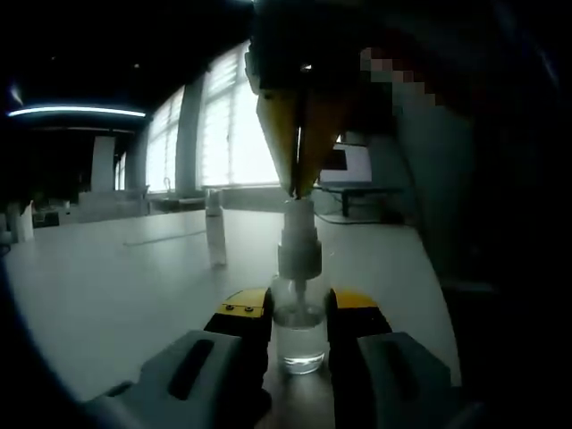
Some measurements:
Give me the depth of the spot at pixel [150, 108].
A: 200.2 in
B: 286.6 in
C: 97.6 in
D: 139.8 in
C: 97.6 in
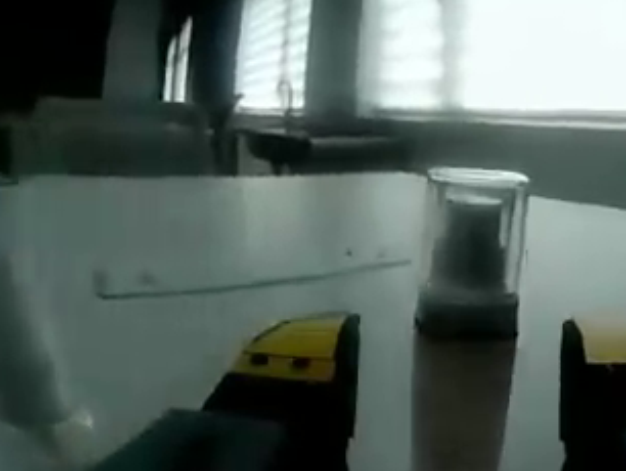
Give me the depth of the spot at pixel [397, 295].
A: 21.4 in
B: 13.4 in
B: 13.4 in
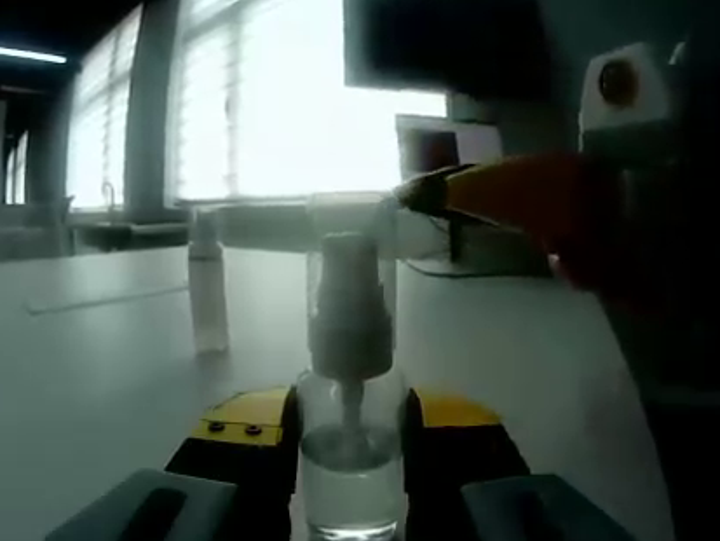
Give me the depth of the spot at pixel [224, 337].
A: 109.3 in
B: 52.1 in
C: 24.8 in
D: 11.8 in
D: 11.8 in
